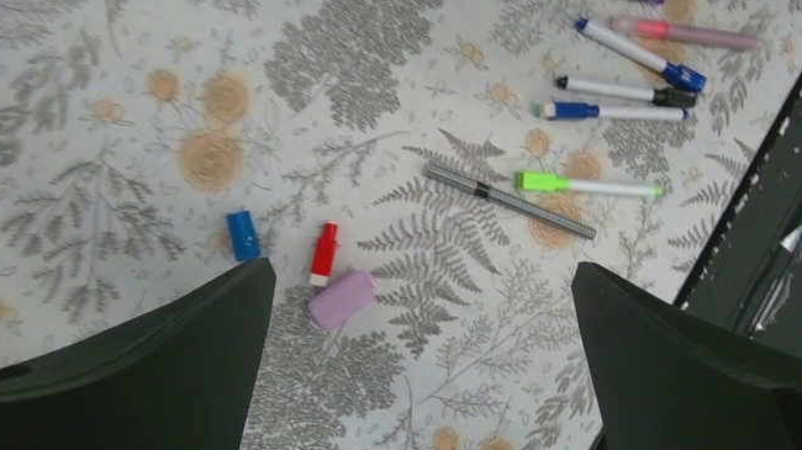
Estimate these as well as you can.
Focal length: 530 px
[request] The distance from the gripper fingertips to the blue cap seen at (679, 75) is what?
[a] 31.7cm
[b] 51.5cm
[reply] a
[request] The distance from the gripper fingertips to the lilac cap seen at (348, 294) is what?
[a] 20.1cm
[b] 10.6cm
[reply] a
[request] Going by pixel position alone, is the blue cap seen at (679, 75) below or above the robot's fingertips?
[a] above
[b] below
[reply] a
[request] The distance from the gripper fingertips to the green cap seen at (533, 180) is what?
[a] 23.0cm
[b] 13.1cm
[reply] a
